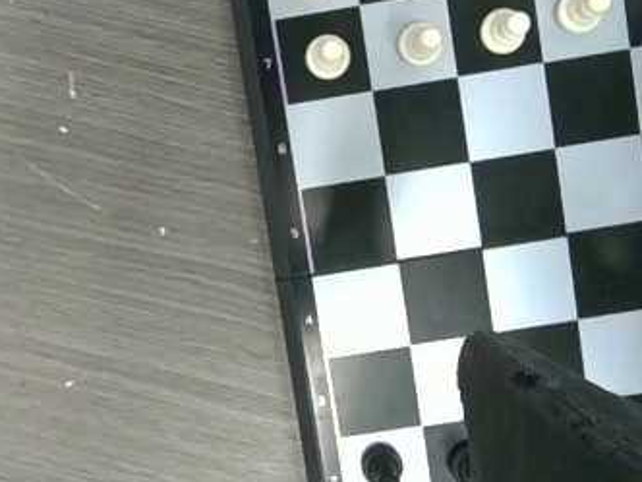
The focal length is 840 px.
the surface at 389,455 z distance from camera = 32cm
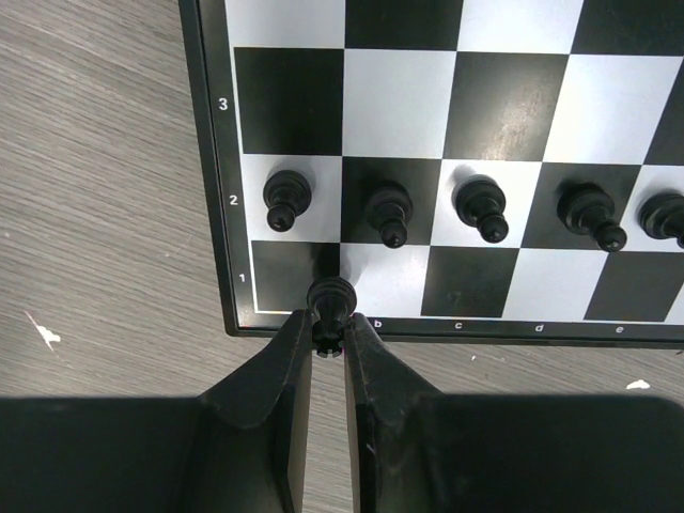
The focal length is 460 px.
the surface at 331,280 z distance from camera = 16cm
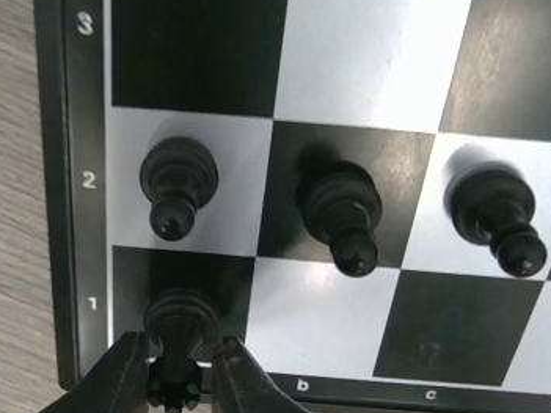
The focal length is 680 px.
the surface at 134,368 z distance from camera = 12cm
